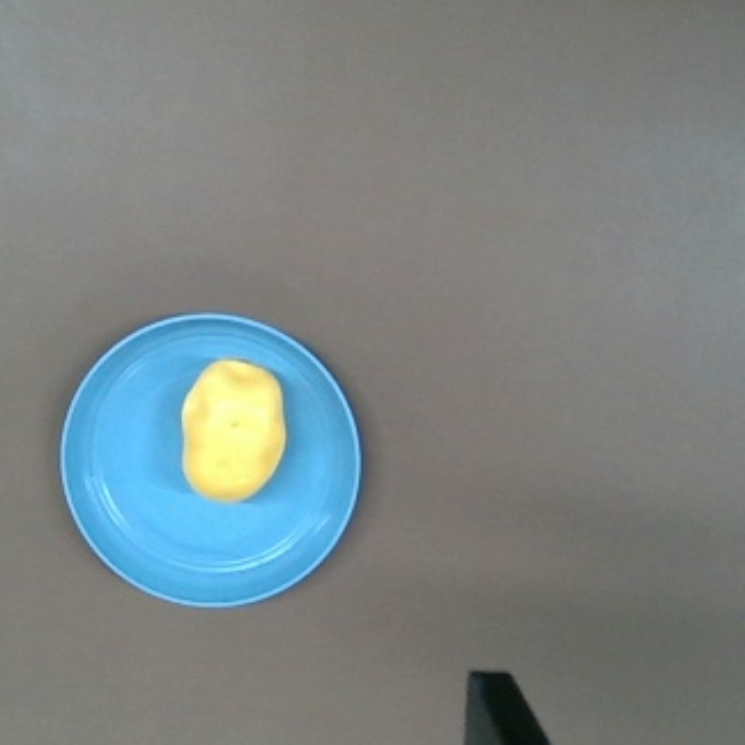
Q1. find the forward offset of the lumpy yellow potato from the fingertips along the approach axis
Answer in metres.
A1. 0.396

